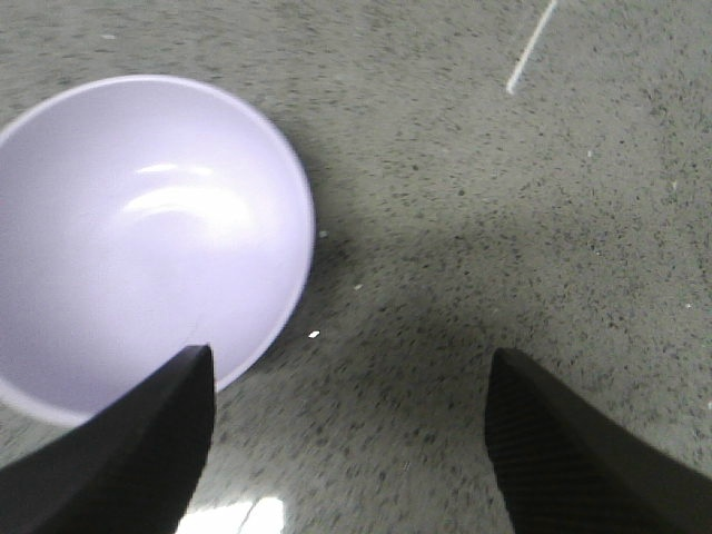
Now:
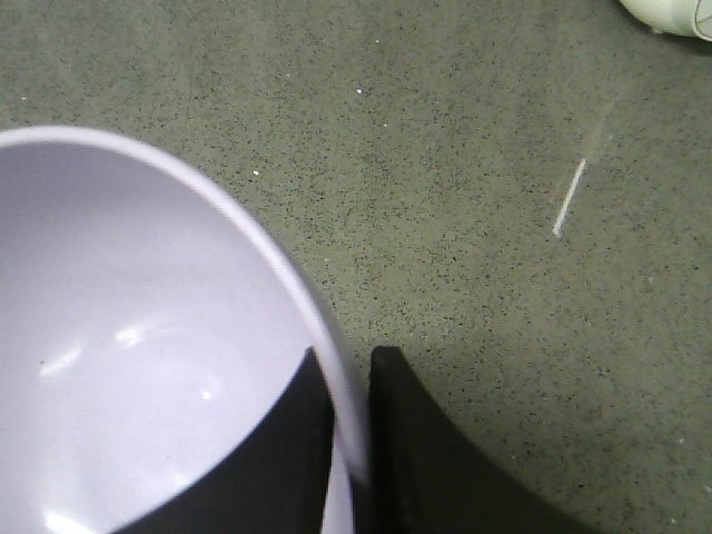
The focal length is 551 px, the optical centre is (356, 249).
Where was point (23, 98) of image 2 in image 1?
out of view
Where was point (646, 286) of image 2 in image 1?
[670, 196]
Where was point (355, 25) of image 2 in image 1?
out of view
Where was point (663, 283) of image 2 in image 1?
[691, 190]
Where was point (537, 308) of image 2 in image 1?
[529, 237]
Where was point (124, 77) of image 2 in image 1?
out of view
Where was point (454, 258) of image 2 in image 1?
[414, 168]
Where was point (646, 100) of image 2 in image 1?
out of view
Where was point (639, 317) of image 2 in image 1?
[659, 241]
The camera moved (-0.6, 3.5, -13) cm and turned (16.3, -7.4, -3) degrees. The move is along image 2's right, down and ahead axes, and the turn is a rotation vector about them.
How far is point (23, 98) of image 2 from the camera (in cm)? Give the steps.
Match in image 1: out of view, so can't triangulate
Depth by eye ≈ 52.2 cm
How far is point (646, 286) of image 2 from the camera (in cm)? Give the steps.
Match in image 1: (670, 196)
Lens distortion: small
Without the rotation = (670, 196) rotated by (-16.3, 7.4, 3) degrees = (778, 377)
Shift in x = 778 − 646 = 132 px
Pixels from centre = 778 − 356 = 422 px
Depth = (focal length × move right − pixels from centre × move ahead) ÷ shift = (551 × (-0.6) − 422 × (-13)) ÷ 132 = (-330.6 − (-5486)) ÷ 132 = 5155.4 ÷ 132 = 39.1 cm
